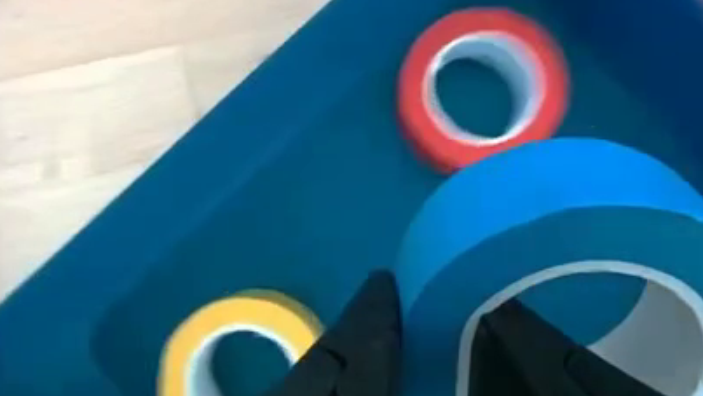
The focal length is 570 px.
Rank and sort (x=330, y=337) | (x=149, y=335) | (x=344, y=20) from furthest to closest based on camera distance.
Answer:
(x=149, y=335)
(x=344, y=20)
(x=330, y=337)

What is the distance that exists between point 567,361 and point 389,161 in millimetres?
167

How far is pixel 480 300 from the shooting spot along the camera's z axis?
89 millimetres

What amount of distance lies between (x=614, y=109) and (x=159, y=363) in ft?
0.704

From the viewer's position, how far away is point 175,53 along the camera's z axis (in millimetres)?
235

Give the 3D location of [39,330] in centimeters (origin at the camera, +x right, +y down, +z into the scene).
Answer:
(-10.3, 4.4, 19.0)

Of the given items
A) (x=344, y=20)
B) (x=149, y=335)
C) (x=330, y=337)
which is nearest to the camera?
(x=330, y=337)

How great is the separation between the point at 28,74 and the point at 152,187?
0.100m

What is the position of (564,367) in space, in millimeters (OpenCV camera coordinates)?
(26, 21, 68)

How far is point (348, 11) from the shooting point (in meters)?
0.185

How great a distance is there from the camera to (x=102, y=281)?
199mm

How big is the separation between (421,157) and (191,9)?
11.4 centimetres

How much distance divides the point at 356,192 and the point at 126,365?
0.374 feet

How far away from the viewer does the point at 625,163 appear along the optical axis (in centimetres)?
8.8

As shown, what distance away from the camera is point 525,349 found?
7.4cm

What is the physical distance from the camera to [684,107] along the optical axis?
0.207 m

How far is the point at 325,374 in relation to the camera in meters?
0.068

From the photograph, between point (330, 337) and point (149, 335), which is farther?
point (149, 335)

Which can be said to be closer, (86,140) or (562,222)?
(562,222)

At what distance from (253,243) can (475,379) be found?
0.153m

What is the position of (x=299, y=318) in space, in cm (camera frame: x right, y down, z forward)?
(-1.8, 4.3, 20.2)

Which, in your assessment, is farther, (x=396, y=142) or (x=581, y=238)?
(x=396, y=142)

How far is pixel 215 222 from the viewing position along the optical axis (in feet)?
0.754
